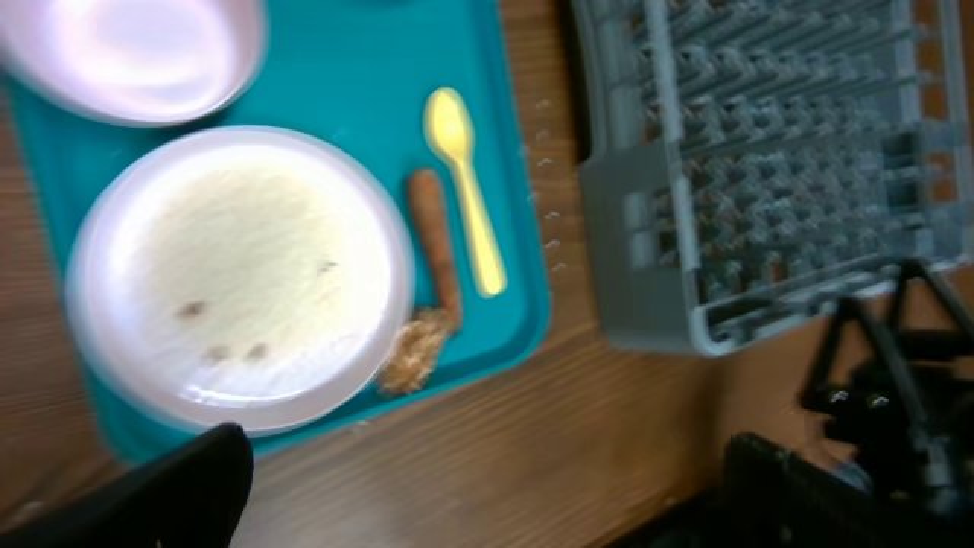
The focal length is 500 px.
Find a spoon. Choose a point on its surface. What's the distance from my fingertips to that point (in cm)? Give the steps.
Where the fingertips would meet: at (483, 451), depth ~ 9.5 cm
Spoon: at (448, 116), depth ~ 36.8 cm
Forward = object depth - fingertip depth = 36.8 - 9.5 = 27.3 cm
Right of the fingertips ~ -2.9 cm
Down from the fingertips ~ -15.3 cm
Distance = sqrt(forward**2 + right**2 + down**2) = sqrt(27.3**2 + (-2.9)**2 + (-15.3)**2) = 31.4 cm
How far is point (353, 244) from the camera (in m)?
0.34
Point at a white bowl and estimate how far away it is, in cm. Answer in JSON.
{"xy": [238, 291], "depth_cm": 31.1}
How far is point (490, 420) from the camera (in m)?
0.40
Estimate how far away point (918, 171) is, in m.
0.60
